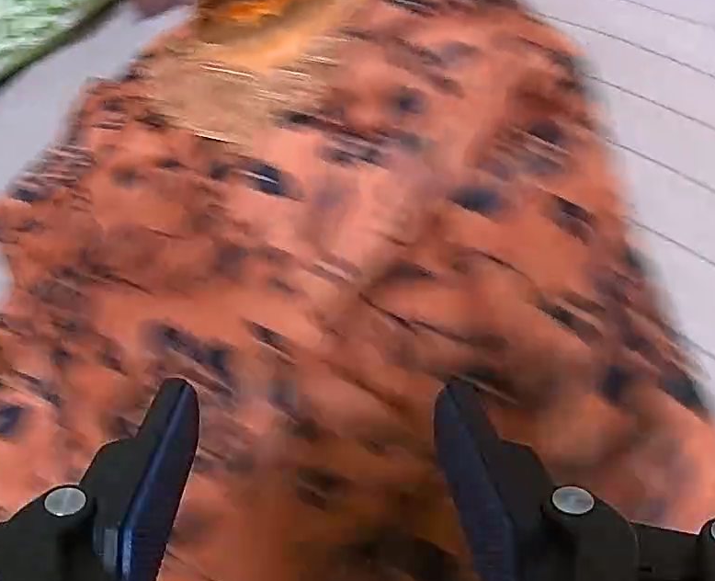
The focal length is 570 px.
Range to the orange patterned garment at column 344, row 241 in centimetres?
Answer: 26.7 centimetres
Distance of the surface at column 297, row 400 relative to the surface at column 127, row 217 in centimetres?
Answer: 17.3 centimetres
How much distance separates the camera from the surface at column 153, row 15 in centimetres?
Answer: 63.1 centimetres
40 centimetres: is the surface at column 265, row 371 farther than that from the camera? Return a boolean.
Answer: false
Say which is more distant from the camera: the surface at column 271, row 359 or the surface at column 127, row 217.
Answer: the surface at column 127, row 217
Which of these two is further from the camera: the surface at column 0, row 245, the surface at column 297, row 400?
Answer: the surface at column 0, row 245
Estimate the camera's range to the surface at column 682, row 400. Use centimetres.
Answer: 16.9 centimetres
